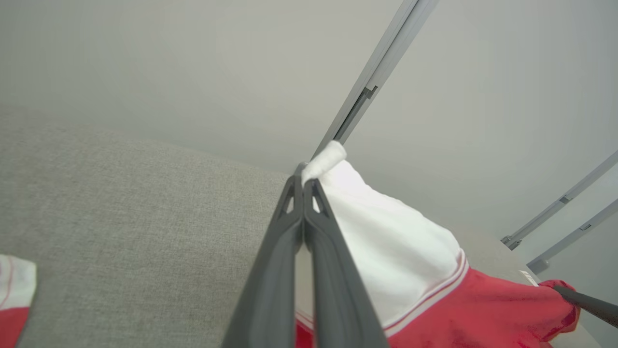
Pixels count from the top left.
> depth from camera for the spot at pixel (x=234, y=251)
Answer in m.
0.21
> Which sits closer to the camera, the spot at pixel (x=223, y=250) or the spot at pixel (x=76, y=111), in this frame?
spot at pixel (x=223, y=250)
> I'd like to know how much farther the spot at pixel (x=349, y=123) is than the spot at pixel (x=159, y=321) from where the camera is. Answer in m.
0.48
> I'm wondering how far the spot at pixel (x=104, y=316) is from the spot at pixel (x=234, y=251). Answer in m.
0.10
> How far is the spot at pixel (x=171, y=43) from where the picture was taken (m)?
0.45
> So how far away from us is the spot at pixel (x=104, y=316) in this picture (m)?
0.13
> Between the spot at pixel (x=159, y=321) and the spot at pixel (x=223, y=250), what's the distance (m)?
0.07
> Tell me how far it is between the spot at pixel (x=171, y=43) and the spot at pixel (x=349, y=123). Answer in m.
0.43
